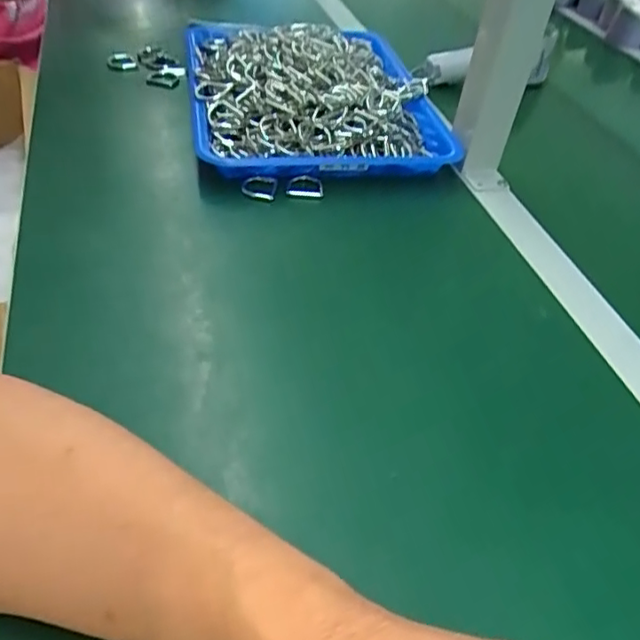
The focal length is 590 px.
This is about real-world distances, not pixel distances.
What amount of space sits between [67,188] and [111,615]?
1.851 feet

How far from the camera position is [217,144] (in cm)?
54.8

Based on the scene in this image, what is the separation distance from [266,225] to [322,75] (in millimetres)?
192

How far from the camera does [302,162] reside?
20.70 inches

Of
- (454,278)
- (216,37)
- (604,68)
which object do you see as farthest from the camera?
(604,68)

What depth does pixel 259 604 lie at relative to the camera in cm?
20.7

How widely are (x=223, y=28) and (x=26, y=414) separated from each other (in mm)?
587

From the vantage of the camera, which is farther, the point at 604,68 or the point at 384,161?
the point at 604,68

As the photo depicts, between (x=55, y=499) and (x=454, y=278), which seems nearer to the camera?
(x=55, y=499)

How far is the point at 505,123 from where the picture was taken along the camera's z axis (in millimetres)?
546

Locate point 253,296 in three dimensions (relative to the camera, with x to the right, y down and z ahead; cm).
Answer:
(-4.8, -1.7, 43.2)

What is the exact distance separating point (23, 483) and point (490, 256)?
0.38 metres

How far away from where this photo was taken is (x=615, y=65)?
944 mm

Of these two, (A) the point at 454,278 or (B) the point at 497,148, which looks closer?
(A) the point at 454,278

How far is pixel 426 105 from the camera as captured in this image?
62.8 cm

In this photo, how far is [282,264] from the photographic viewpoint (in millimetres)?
461

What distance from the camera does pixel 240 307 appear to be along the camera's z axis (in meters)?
0.42

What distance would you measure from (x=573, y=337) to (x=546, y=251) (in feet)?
0.31

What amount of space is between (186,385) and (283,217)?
192mm

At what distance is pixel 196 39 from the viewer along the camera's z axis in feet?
2.19

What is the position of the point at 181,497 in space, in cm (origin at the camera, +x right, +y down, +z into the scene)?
(-5.5, 7.1, 23.7)

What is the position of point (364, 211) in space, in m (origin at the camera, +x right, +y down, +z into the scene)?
(0.038, -0.093, 0.508)

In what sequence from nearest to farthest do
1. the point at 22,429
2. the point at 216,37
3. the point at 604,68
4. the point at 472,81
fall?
1. the point at 22,429
2. the point at 472,81
3. the point at 216,37
4. the point at 604,68
